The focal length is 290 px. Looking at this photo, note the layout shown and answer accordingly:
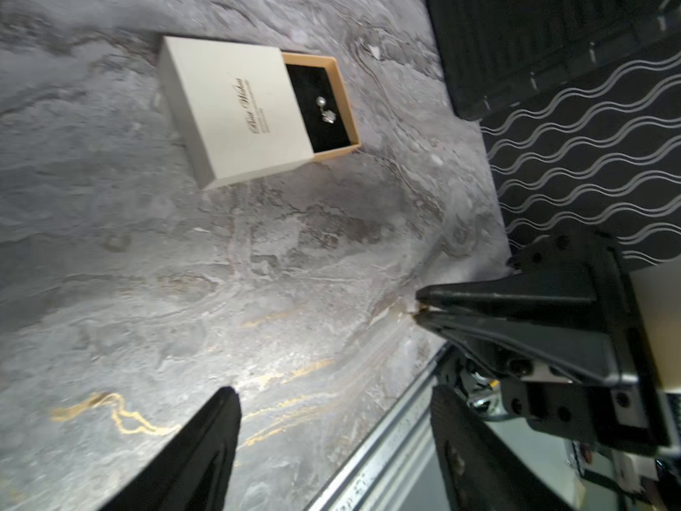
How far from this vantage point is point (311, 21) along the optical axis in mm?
311

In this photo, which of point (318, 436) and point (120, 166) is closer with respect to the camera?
point (120, 166)

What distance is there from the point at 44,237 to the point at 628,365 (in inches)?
12.56

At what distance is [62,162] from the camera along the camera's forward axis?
169mm

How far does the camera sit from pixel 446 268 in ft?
1.461

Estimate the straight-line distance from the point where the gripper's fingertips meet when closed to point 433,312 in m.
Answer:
0.089

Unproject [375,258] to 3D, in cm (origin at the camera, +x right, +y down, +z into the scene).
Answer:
(4.2, 0.2, 34.4)

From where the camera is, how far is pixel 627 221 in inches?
20.36

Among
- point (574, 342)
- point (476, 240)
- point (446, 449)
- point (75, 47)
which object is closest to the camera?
point (446, 449)

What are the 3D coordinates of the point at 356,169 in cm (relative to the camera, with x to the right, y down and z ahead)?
(1.8, -9.7, 33.6)

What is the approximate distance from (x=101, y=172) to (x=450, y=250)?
1.430ft

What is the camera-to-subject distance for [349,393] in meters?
0.301

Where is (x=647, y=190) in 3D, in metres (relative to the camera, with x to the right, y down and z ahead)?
(0.521, -0.103, 0.487)

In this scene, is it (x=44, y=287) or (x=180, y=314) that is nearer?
(x=44, y=287)

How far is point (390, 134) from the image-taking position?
38.7 cm

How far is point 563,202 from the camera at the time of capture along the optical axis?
1.886ft

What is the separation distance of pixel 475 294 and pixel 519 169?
1.910ft

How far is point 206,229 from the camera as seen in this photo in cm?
22.1

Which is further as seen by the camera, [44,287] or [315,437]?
[315,437]

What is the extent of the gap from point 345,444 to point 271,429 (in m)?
0.089

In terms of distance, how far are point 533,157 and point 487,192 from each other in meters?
0.121

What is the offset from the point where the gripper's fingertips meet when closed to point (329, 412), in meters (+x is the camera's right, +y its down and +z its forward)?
(-0.010, 0.095, 0.185)

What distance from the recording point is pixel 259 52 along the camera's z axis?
0.224 meters

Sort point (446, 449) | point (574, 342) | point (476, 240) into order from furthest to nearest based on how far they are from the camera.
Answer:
point (476, 240)
point (574, 342)
point (446, 449)

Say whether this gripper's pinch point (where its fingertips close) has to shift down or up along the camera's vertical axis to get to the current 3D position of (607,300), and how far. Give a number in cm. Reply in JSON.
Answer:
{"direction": "up", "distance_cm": 2.4}

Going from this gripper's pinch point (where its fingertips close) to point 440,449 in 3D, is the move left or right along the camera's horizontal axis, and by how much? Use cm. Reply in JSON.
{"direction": "right", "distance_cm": 3.2}

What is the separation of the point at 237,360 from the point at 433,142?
41.1cm
